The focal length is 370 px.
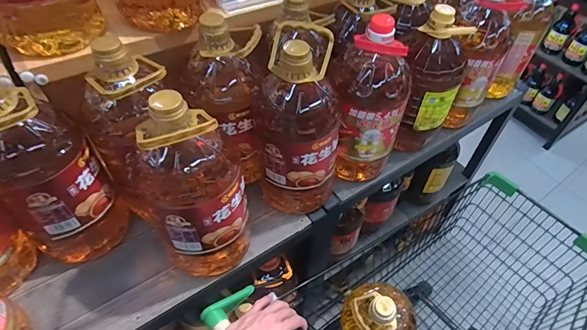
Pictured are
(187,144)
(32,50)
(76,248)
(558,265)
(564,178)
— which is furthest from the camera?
(564,178)

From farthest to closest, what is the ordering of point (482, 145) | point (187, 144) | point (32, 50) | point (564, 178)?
point (564, 178) → point (482, 145) → point (32, 50) → point (187, 144)

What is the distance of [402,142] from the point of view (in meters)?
0.888

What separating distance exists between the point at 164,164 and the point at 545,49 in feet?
7.391

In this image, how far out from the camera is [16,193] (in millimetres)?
540

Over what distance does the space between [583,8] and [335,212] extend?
1.906 meters

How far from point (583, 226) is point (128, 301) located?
196.0 cm

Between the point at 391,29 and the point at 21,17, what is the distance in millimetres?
563

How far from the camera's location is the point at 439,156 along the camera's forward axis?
1162mm

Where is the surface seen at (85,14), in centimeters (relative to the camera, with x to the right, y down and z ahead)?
(-32.4, -23.6, 62.4)

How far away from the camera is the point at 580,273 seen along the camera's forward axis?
889 millimetres

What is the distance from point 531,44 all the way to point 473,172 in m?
0.551

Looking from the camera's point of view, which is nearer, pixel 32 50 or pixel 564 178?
pixel 32 50

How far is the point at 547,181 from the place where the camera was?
6.304ft

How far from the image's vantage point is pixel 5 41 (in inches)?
23.64

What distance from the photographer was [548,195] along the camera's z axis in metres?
1.841

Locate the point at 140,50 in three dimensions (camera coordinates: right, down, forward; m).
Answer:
(-0.263, -0.198, 0.680)

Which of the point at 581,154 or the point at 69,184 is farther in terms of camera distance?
the point at 581,154

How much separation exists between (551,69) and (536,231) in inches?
58.46

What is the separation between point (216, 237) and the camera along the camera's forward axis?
604 millimetres

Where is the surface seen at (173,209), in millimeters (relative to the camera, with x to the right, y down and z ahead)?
(-163, 63, 528)

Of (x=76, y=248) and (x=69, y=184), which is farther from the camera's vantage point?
(x=76, y=248)

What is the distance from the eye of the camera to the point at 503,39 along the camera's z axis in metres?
0.801
